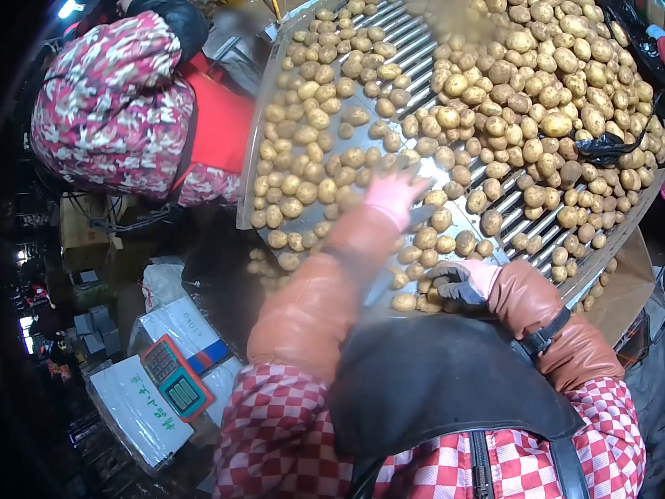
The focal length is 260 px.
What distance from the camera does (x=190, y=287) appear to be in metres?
0.713

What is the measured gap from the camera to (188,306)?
923 millimetres

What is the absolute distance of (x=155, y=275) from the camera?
1.040 meters

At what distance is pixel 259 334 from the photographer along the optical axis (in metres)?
0.287

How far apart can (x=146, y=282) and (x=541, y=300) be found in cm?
153.1

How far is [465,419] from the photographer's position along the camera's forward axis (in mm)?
143

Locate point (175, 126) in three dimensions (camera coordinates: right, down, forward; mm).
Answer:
(-314, -232, 384)

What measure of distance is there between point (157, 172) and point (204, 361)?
2.127ft

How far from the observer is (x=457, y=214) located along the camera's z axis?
49.3 cm

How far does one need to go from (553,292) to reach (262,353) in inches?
16.37

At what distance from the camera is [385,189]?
46.1 cm

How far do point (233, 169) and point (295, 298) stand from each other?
0.429 meters

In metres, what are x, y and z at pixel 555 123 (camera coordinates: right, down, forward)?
(0.414, -0.248, 0.301)

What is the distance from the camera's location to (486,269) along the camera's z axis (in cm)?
35.3

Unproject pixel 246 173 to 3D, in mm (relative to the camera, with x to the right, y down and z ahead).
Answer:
(-218, -186, 591)

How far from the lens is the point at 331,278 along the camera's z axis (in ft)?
1.161

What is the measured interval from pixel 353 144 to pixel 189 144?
0.370m
